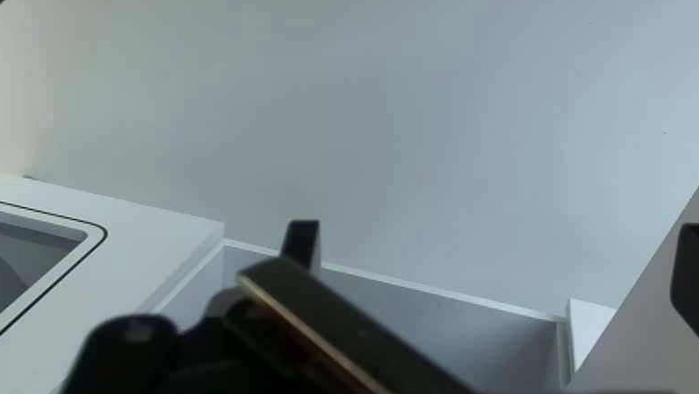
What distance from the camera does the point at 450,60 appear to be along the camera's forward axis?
1.532 ft

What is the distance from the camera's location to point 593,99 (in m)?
0.45

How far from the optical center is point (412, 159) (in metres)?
0.50

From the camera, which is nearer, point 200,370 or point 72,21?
point 200,370

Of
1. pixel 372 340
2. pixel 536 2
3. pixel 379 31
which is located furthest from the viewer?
pixel 379 31

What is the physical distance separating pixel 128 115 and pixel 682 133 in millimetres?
425

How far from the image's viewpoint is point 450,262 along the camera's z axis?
0.52 meters

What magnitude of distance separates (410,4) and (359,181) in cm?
14.1

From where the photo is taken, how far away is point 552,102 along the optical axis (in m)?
0.46

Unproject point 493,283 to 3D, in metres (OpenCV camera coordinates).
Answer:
(0.113, 0.067, 0.519)

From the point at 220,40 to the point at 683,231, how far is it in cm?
41.5

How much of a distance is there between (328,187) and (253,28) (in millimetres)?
135

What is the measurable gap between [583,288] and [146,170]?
366 mm

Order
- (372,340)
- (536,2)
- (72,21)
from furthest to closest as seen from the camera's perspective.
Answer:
(72,21)
(536,2)
(372,340)

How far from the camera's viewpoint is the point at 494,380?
0.48 metres

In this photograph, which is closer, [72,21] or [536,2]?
[536,2]

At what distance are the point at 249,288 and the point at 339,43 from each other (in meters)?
0.39

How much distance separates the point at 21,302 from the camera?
0.38 metres

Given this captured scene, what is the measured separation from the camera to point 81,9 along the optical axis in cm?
53.0

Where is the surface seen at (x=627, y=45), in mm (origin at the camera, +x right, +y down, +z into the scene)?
(186, -101, 433)

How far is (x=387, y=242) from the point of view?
53.2 cm

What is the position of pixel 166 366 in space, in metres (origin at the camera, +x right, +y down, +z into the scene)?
(-0.026, 0.024, 0.099)

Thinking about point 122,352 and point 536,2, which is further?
point 536,2
